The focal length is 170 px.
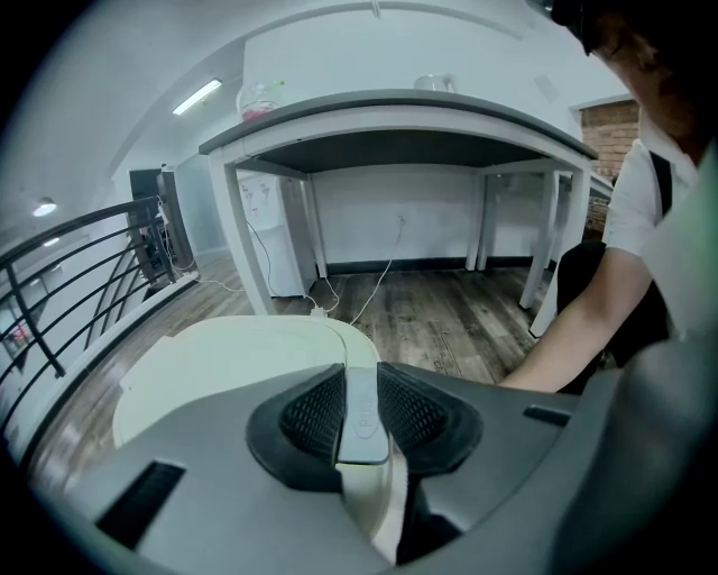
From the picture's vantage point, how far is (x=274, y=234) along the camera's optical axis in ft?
2.746

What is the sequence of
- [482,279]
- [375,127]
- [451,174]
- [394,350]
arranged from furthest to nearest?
[482,279]
[451,174]
[394,350]
[375,127]

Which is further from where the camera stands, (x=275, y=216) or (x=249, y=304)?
(x=249, y=304)

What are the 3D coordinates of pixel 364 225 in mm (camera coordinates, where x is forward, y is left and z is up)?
(1105, -27, 376)

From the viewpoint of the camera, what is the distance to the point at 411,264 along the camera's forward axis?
1196 mm

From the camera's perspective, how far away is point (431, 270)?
1208 mm

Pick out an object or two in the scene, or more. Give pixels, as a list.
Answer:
- lid (223,370)

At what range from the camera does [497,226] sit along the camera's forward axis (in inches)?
39.86

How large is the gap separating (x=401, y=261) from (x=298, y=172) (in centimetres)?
86.3

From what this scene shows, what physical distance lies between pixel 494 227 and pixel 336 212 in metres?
1.137

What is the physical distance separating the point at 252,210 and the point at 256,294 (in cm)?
59.7

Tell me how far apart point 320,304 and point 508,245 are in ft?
4.752

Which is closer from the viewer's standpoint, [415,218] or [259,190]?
[259,190]

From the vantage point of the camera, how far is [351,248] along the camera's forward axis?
1186 mm

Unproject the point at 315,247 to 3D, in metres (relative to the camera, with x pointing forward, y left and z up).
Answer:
(1.152, 0.308, 0.235)

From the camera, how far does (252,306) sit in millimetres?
511

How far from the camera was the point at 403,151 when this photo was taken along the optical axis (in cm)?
57.0

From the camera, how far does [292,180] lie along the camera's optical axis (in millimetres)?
844
